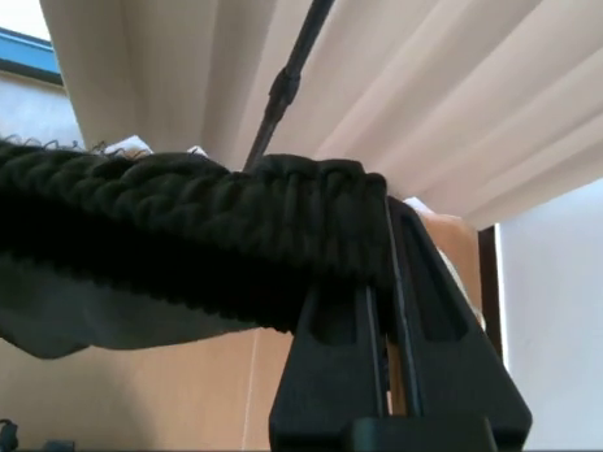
The z-distance from the camera to point <155, 21> is 0.84 m.
Comparing point <598, 74> and point <155, 126>, the smaller distance from the camera belongs to point <598, 74>.
Between point <296, 73> and point <504, 159>, the greater distance from the camera belongs to point <504, 159>.
The camera sees point <447, 133> at a depth of 1.05 m.
From the lens, point <116, 411> is about 1.13 m away.
